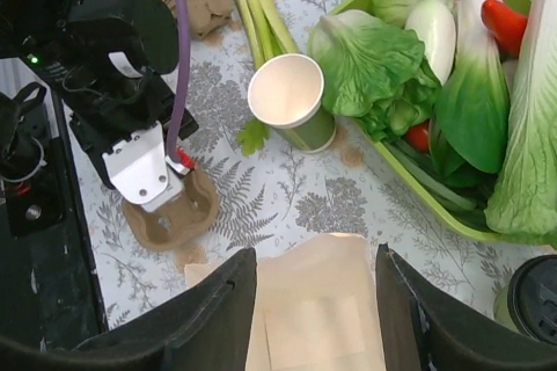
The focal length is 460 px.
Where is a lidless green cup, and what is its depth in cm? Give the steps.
Position in the image: (285, 91)
Opposite edges: (277, 57), (301, 150)
Size in pixels = √((301 - 277)² + (150 - 57)²) = 96 px
Actual size ≈ 11.2 cm
Distance from the camera = focal length · actual size / size in pixels = 460 · 11.2 / 96 = 53.7 cm
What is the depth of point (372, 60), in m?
0.46
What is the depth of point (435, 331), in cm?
8.2
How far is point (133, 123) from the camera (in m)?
0.41
